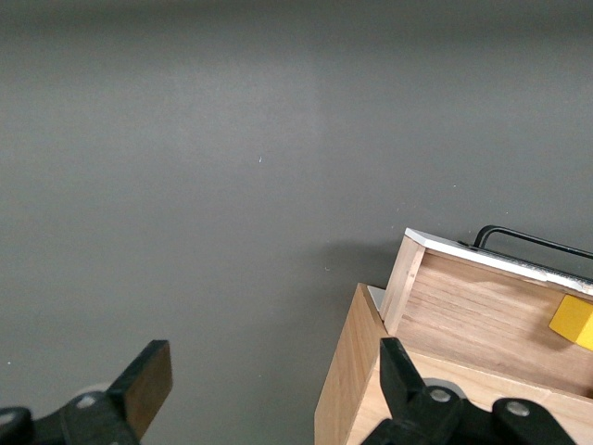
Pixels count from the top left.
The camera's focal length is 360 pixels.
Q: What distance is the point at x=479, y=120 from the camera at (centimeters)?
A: About 54.4 centimeters.
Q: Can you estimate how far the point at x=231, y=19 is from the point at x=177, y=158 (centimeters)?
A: Around 22.5 centimeters, point to point.
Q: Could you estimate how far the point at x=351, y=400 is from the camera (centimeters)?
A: About 43.5 centimeters.
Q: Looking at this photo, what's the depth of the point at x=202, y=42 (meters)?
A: Close to 0.541 meters.
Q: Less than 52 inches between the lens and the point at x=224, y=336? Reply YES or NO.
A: YES
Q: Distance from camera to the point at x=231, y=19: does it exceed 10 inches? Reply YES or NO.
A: YES
